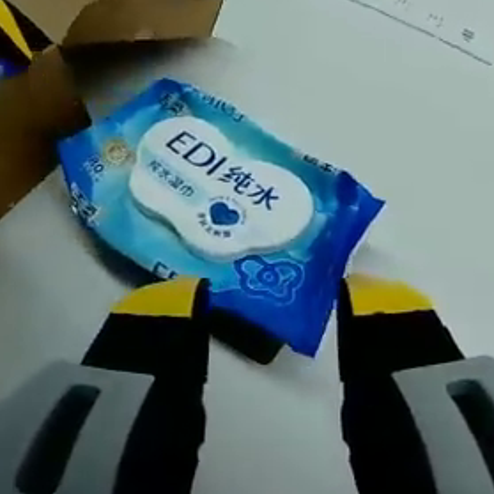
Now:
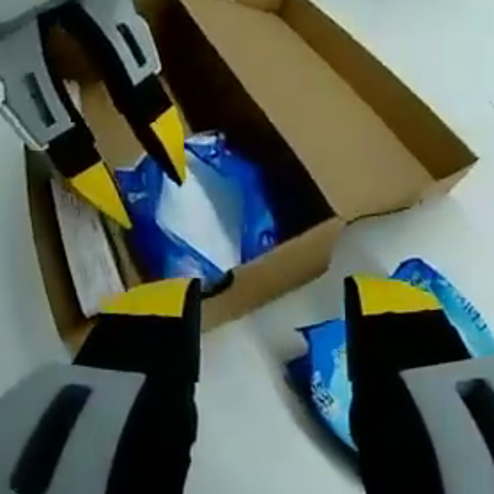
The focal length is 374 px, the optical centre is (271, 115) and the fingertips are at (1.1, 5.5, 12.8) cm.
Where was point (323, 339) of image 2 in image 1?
[71, 151]
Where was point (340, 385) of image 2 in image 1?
[105, 197]
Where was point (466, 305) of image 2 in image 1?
[217, 103]
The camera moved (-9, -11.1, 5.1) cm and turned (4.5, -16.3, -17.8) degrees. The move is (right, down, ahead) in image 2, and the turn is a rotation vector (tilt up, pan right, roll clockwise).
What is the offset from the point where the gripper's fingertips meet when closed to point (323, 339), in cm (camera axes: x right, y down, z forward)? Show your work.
In image 1: (71, 151)
Lens distortion: too large to triangulate
Depth by eye: about 17.6 cm
Right of the camera: about 2.8 cm
Down from the camera: about 12.2 cm
Offset = (right, down, depth) - fingertips = (2.8, 12.2, 17.6) - (1.1, 5.5, 12.8) = (1.7, 6.7, 4.8) cm
Between the fingers? no
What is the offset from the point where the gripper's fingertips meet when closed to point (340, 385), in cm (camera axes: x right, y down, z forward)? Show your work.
In image 1: (105, 197)
Lens distortion: too large to triangulate
Depth by eye: about 16.4 cm
Right of the camera: about 3.8 cm
Down from the camera: about 14.8 cm
Offset = (right, down, depth) - fingertips = (3.8, 14.8, 16.4) - (1.1, 5.5, 12.8) = (2.7, 9.3, 3.6) cm
Between the fingers? no
